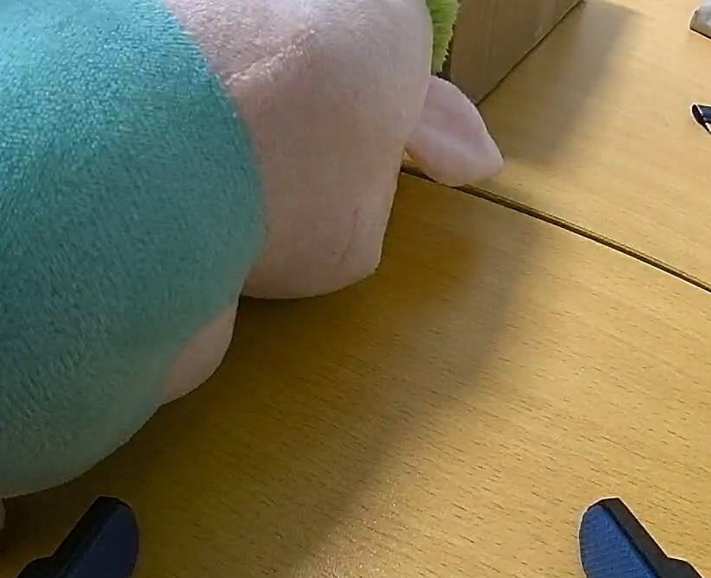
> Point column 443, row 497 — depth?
4.4 in.
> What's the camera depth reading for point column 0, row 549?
3.9 in.
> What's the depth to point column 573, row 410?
5.0 in.
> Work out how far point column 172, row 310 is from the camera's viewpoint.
2.9 in.
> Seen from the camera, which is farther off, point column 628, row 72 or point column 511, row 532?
Point column 628, row 72.
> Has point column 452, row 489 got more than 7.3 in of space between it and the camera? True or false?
False.
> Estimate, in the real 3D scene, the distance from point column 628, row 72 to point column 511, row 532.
11.6 in.
